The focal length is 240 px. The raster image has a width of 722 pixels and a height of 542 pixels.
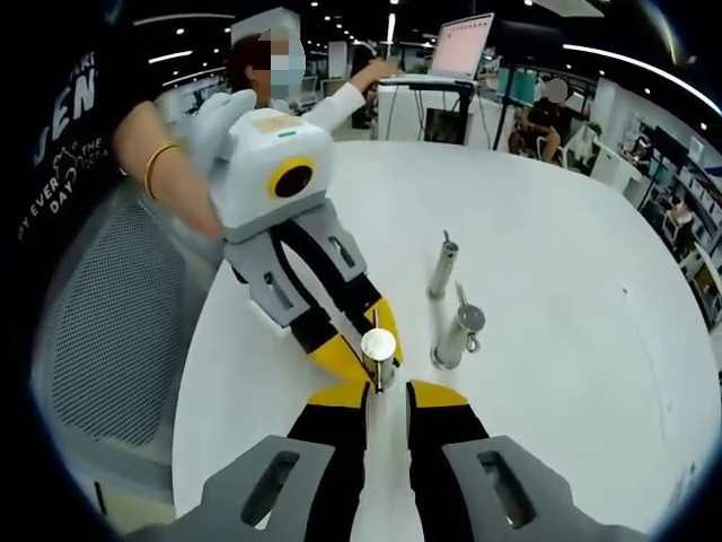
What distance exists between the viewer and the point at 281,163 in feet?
0.308

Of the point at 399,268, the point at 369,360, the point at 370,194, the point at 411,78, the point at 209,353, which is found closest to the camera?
the point at 369,360

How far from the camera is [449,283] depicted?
232mm

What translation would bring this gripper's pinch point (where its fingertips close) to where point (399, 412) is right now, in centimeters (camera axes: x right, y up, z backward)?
(1.3, -4.0, -2.9)

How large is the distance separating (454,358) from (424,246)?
0.141 metres

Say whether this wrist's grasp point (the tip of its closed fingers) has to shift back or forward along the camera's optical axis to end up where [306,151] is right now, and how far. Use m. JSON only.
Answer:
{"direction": "back", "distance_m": 0.026}

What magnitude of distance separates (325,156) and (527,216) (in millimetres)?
345

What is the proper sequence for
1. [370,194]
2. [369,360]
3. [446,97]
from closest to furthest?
[369,360]
[370,194]
[446,97]

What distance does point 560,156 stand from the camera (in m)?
1.538

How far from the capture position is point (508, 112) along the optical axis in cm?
143.1

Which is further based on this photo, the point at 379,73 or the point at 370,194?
the point at 379,73

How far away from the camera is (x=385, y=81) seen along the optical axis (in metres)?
0.423

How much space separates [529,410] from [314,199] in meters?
0.234

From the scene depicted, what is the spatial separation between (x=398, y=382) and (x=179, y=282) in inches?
11.70

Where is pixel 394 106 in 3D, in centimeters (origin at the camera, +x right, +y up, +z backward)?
(14.5, 138.5, -161.0)

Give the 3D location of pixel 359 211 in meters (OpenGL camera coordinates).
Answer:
(-0.023, 0.084, -0.310)

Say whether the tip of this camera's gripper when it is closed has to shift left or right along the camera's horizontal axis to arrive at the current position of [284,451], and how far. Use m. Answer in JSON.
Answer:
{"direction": "left", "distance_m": 0.030}

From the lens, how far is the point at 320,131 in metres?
0.103

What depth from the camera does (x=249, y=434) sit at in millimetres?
134

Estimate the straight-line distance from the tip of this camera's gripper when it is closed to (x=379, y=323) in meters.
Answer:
0.041

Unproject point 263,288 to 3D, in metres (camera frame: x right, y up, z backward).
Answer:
(-0.066, -0.008, -0.128)

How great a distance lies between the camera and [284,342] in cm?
18.9

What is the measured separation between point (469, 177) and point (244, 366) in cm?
44.5

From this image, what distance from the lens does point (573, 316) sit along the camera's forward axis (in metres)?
0.201

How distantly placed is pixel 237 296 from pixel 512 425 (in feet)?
0.930

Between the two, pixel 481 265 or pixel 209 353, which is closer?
pixel 209 353

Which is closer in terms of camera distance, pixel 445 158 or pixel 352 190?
pixel 352 190
